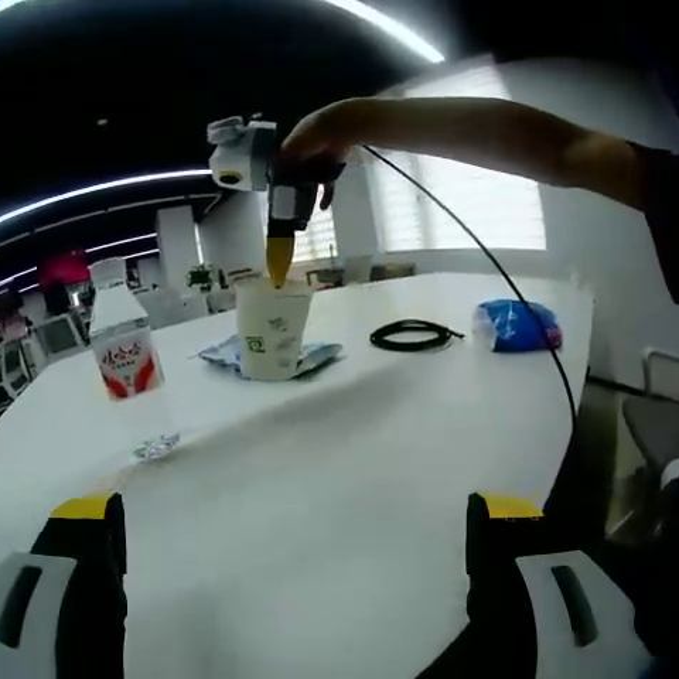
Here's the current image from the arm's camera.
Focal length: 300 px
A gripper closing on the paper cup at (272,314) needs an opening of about 6 cm.
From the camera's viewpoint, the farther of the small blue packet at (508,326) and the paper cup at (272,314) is the small blue packet.
